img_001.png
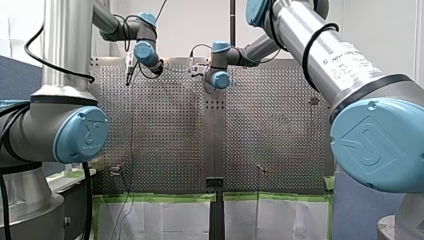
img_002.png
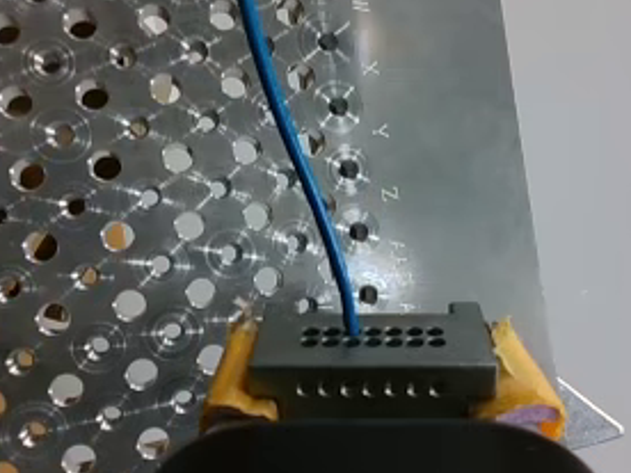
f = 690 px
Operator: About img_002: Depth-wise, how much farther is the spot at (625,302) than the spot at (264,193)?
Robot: Approximately 8 centimeters.
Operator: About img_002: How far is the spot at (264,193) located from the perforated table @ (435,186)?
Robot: Approximately 6 centimeters.
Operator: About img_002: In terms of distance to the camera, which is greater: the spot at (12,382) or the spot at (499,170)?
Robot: The spot at (499,170).
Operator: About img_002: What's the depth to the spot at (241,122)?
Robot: Approximately 21 centimeters.
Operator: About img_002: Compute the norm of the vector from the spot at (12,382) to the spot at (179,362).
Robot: Approximately 4 centimeters.
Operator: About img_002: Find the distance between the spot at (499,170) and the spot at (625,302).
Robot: Approximately 11 centimeters.
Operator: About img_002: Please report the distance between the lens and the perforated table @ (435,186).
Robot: Approximately 22 centimeters.
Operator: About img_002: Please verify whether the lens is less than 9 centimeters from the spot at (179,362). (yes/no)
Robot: No.
